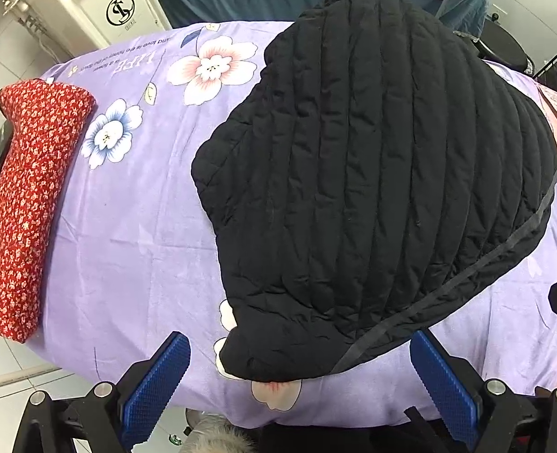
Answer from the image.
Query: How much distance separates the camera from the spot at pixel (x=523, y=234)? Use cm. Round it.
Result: Roughly 17 cm from the viewpoint.
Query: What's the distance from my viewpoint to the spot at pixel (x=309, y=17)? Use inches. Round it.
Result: Close to 8 in.
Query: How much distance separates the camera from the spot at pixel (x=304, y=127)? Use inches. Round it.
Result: It's roughly 8 in from the lens.
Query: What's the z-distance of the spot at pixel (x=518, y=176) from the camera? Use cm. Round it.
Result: I'd say 15 cm.
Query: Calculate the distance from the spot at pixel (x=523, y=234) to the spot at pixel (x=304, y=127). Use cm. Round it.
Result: Around 21 cm.
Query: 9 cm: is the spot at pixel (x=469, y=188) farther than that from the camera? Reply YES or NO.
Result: YES
